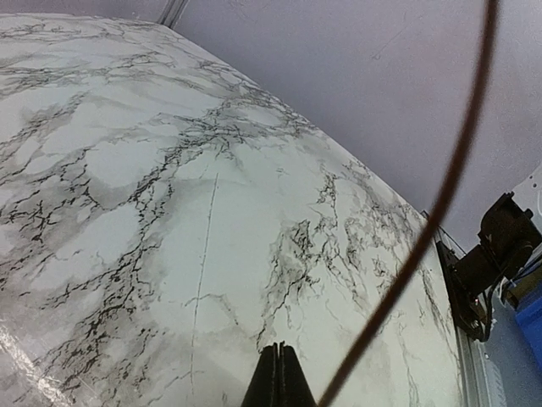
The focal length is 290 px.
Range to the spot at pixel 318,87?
52.3 cm
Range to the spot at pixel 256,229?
19.9 cm
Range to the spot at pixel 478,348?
26.3 cm
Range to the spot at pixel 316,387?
13.0 cm
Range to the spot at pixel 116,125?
19.0 cm
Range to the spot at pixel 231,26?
52.4 cm
